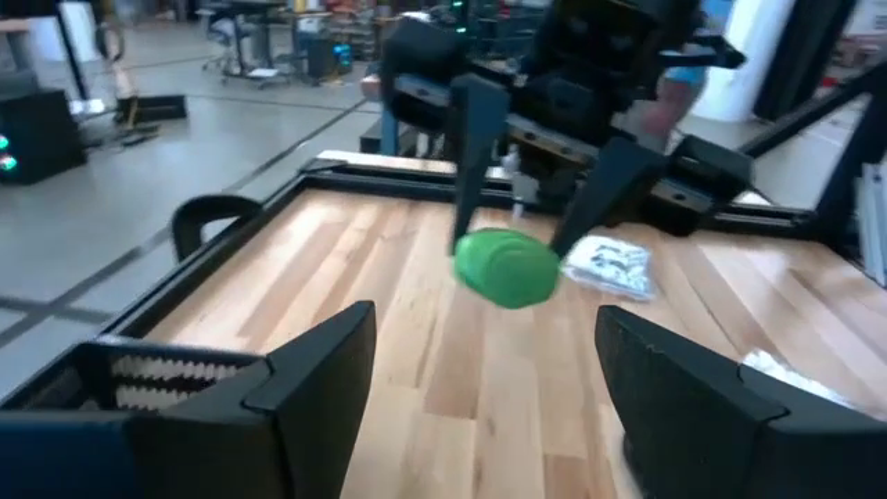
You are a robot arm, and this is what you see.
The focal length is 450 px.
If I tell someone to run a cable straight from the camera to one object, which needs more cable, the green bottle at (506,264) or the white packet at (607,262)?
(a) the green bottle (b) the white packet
b
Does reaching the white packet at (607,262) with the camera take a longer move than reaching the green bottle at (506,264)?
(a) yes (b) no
a
